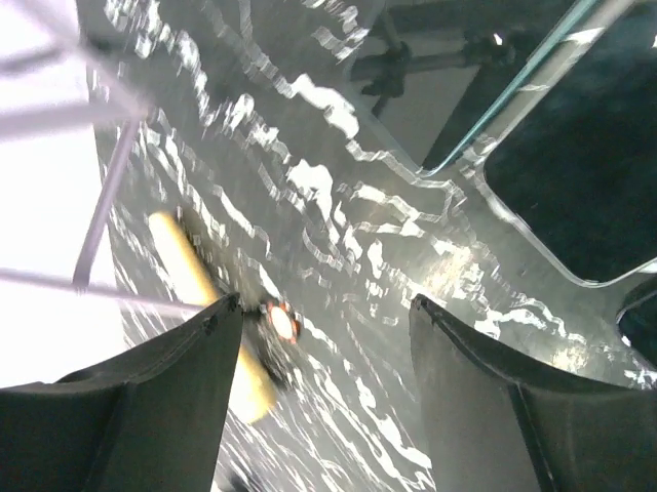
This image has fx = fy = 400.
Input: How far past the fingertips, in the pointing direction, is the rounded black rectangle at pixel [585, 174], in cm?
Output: around 3.7cm
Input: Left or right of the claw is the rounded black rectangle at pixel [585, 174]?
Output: right
